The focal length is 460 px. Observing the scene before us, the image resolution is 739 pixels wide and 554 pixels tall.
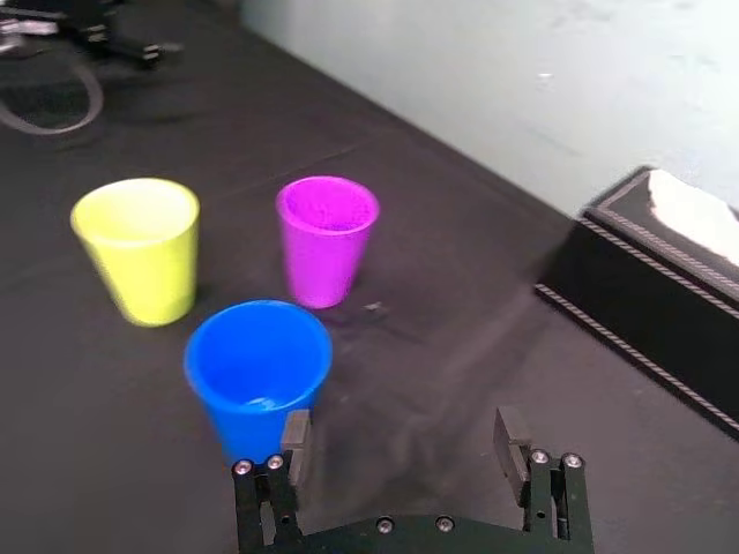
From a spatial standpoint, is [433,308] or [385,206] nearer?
[433,308]

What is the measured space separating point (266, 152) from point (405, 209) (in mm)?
163

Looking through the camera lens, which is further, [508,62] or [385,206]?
[508,62]

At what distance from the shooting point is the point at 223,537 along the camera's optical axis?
9.01 inches

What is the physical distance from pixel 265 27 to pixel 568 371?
3.796 feet

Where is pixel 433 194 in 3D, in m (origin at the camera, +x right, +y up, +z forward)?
(0.064, 0.096, 0.487)

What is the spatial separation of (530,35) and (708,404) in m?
0.60

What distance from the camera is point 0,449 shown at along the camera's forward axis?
0.782 feet

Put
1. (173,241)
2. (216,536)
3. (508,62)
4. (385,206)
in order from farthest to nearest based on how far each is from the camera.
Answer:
(508,62)
(385,206)
(173,241)
(216,536)

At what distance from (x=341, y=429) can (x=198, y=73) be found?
52.5 cm

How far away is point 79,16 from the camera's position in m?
0.38

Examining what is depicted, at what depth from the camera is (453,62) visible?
81.0cm

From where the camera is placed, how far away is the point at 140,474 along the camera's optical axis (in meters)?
0.24

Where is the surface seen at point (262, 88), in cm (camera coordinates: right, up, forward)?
(-14.6, 25.7, 59.3)

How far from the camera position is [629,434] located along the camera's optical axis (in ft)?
1.04

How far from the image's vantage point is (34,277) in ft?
1.05

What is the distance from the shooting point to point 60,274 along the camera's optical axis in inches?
12.80

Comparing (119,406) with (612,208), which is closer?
(119,406)

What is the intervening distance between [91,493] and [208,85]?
49.8 centimetres

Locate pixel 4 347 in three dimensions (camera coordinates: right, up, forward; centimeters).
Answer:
(-22.9, -3.9, 27.8)

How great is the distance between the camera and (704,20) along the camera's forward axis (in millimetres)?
546

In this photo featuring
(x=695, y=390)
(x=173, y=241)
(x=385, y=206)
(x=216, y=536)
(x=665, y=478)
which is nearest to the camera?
(x=216, y=536)

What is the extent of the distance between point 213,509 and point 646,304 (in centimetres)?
31.8
